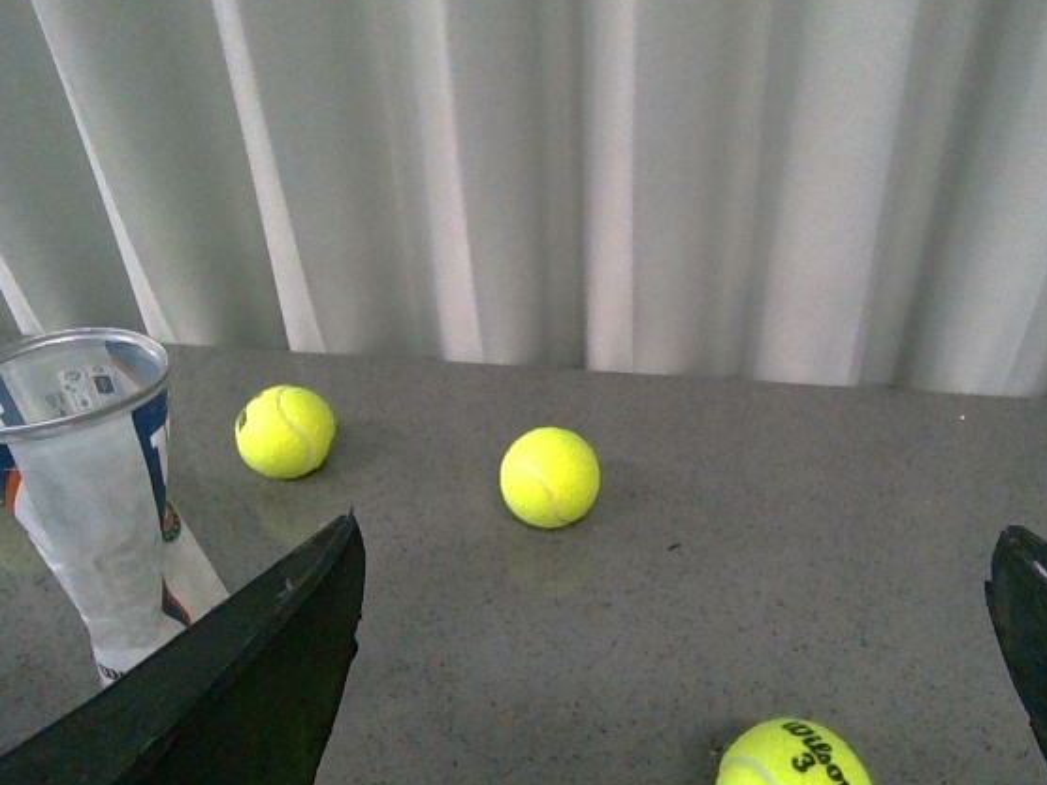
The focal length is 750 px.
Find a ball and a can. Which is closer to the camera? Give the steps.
Ball: at (795, 774), depth ≈ 30.9 cm
Can: at (91, 480), depth ≈ 26.1 cm
Compare the depths: 26.1 < 30.9
Closer: can
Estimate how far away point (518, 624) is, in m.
0.452
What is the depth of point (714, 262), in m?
0.689
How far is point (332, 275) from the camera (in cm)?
70.7
